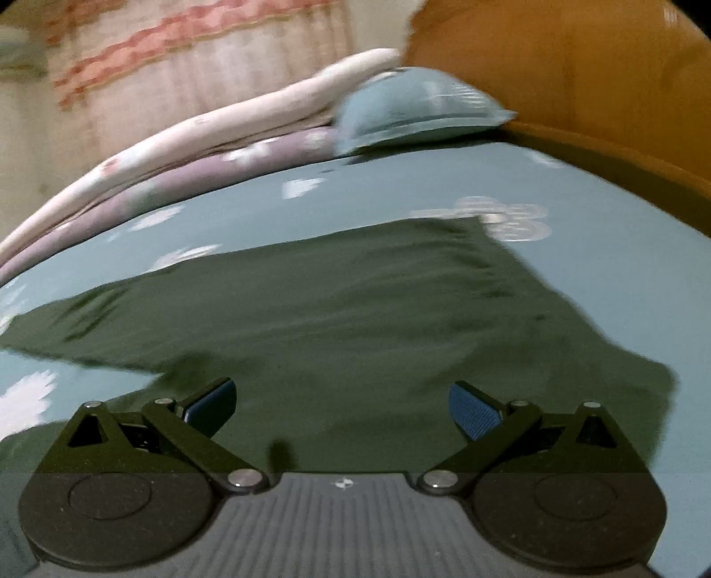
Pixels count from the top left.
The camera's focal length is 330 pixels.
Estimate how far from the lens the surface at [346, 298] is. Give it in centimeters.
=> about 24.8 centimeters
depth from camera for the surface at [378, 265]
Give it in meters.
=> about 0.281 meters
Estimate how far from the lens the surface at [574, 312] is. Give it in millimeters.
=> about 176 millimeters
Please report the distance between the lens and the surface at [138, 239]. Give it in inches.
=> about 22.6 inches
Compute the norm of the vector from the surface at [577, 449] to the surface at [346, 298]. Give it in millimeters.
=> about 202 millimeters
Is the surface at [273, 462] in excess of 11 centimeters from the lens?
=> yes
